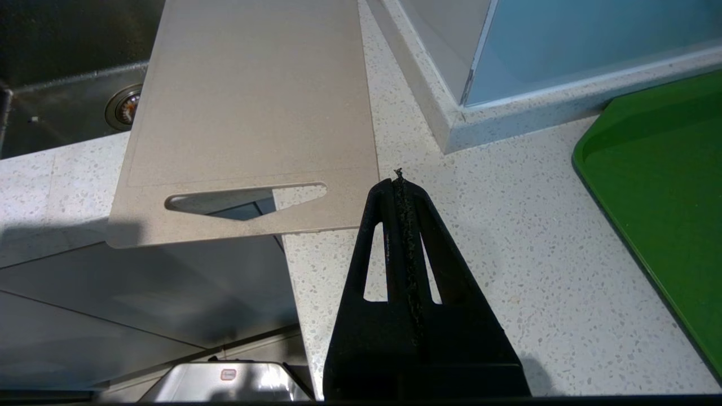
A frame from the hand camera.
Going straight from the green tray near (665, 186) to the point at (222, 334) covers 0.916 m.
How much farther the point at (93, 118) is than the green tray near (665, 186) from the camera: 0.334 m.
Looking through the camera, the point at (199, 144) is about 0.371 m away.
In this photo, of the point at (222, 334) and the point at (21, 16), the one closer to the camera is the point at (21, 16).
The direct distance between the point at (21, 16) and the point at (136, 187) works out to 0.542 m.
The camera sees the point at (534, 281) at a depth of 0.304 m.
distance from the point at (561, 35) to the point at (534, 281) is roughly 0.200 m
